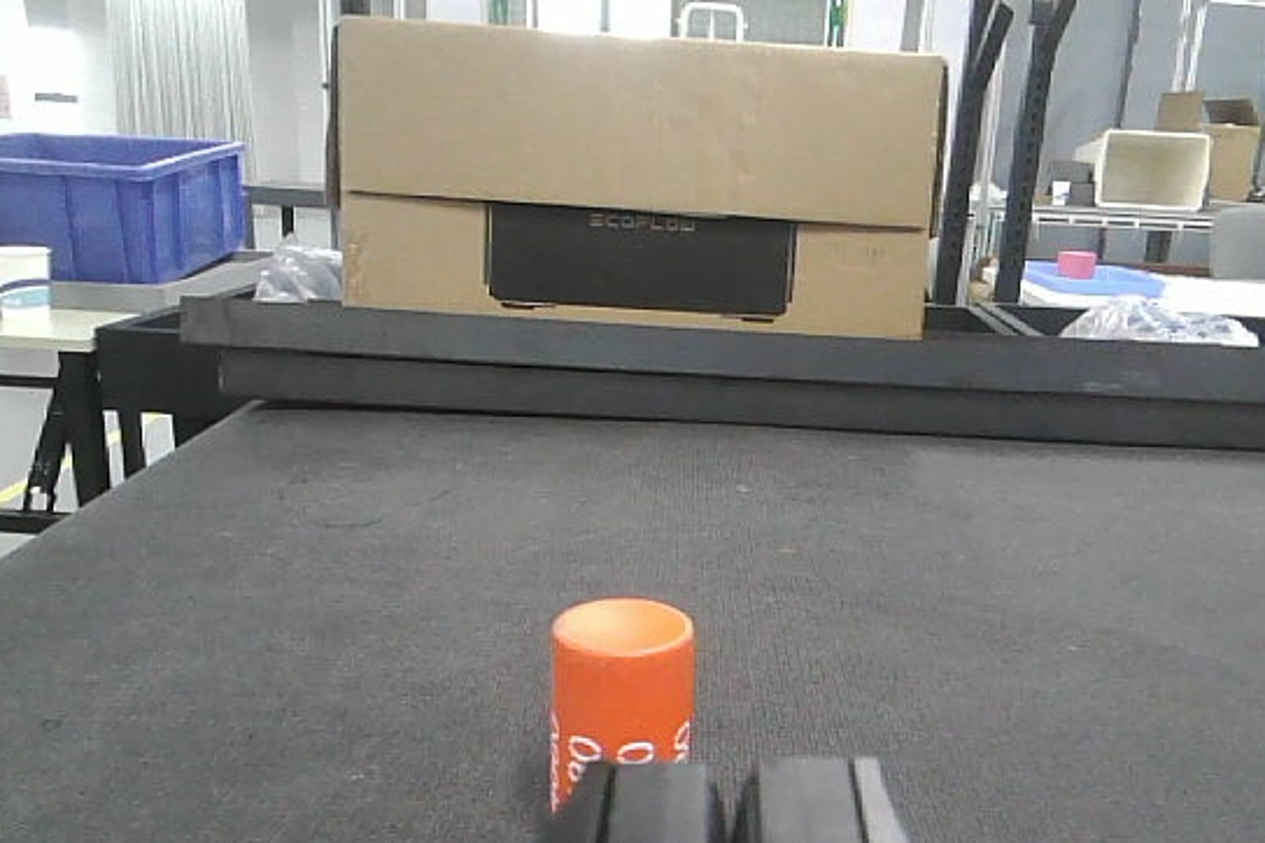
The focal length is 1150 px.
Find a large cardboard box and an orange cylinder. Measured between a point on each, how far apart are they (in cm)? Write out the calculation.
Large cardboard box: at (639, 178), depth ≈ 85.6 cm
Orange cylinder: at (623, 699), depth ≈ 35.3 cm
Offset across the image ≈ 30.5 cm
Depth offset = 85.6 - 35.3 = 50.3 cm
Total distance = √(offset across the image² + depth offset²) = √(30.5² + 50.3²) = 58.8 cm
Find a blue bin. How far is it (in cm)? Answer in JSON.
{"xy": [119, 196], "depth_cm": 131.6}
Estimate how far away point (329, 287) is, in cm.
117.2
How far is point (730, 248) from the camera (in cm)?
87.5
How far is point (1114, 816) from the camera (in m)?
0.413
